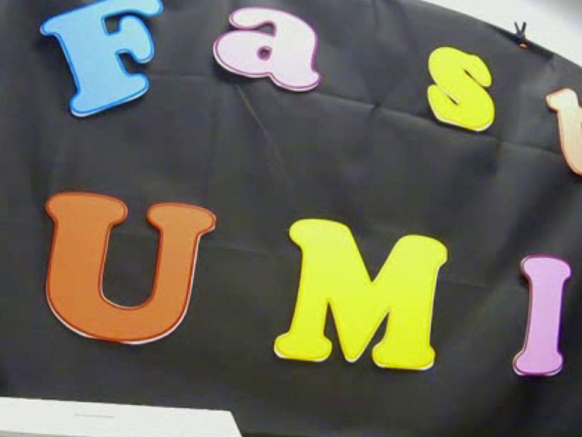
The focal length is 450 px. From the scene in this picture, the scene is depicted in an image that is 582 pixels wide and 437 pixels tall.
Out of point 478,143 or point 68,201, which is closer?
point 68,201

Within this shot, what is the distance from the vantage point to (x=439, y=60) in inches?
36.22

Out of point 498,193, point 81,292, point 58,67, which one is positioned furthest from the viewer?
point 498,193

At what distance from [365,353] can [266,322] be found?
0.666 ft

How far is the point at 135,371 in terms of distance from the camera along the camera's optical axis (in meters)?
0.693

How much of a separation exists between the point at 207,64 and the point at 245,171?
26.3cm

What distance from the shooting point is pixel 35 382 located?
64.2 cm

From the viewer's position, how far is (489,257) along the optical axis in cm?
85.9

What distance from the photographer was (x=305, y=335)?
30.49 inches

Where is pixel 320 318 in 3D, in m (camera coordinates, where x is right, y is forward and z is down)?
(0.059, 0.786, 0.200)

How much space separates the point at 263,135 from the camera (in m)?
0.829

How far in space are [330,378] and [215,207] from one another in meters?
0.410

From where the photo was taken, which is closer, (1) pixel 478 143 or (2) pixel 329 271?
(2) pixel 329 271

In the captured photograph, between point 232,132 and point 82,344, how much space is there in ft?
1.715

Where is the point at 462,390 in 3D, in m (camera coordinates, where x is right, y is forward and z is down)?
(0.377, 0.802, 0.362)

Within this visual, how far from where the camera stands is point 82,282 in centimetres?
70.5

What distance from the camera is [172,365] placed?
710mm

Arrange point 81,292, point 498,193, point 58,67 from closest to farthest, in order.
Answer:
point 81,292
point 58,67
point 498,193

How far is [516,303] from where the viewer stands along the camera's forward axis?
84.8 cm

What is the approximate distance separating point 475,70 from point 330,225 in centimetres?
57.2

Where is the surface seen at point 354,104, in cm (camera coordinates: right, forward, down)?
(14.0, 87.8, -26.0)

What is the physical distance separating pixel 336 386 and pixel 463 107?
704 mm
